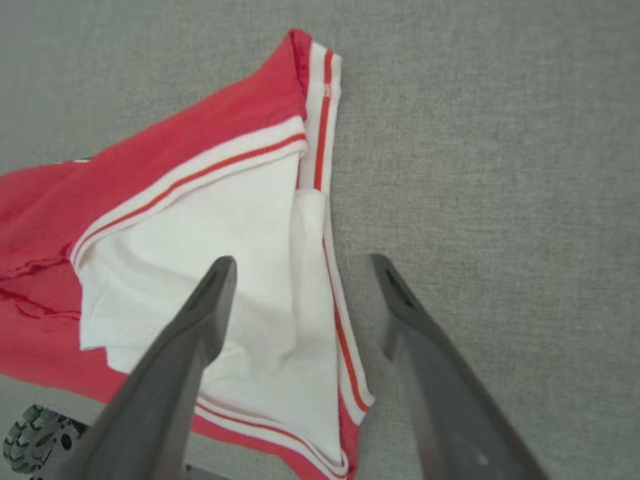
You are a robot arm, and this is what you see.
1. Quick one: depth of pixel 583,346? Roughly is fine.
approx. 13 cm
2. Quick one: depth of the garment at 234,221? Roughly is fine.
approx. 16 cm
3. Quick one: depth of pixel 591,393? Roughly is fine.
approx. 13 cm
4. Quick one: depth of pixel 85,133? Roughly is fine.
approx. 21 cm
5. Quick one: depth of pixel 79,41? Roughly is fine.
approx. 22 cm
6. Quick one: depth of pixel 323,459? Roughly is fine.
approx. 15 cm
